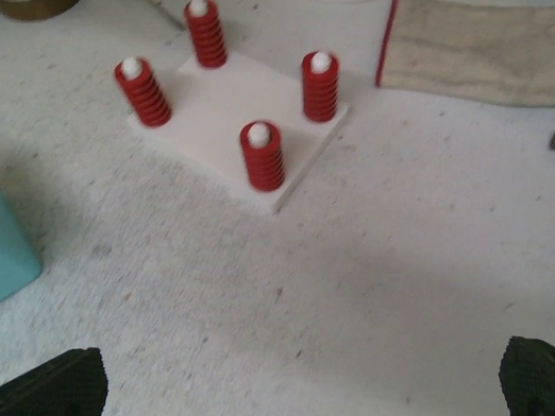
<question>How much more remote from the camera is the spot at [186, 18] than the spot at [15, 365]? Use a full sentence.</question>
<answer>Seen from the camera, the spot at [186, 18] lies further off than the spot at [15, 365] by about 6.7 centimeters.</answer>
<question>depth from camera for the spot at [523, 158]
Use a full sentence.</question>
<answer>The spot at [523, 158] appears at a camera distance of 34.3 centimeters.</answer>
<question>How far into the scene is the spot at [527, 305], counting from the camera? Use a full sentence.</question>
<answer>The range from the camera to the spot at [527, 305] is 28.7 centimeters.</answer>
<question>In the actual world, the spot at [523, 158] is how far from the spot at [186, 18]? Use a full sentence.</question>
<answer>The Euclidean distance from the spot at [523, 158] to the spot at [186, 18] measures 30.9 centimeters.</answer>
<question>What is the Euclidean distance between the spot at [55, 306] and the spot at [442, 238]? Use a full sentence.</question>
<answer>distance from the spot at [55, 306] to the spot at [442, 238] is roughly 29.5 centimeters</answer>
<question>The spot at [442, 238] — depth? Use a full sentence.</question>
<answer>The spot at [442, 238] is at a depth of 31.5 centimeters.</answer>
<question>Looking at this photo, what's the depth of the spot at [55, 306]? Use a full sentence.</question>
<answer>The z-distance from the camera to the spot at [55, 306] is 30.5 centimeters.</answer>
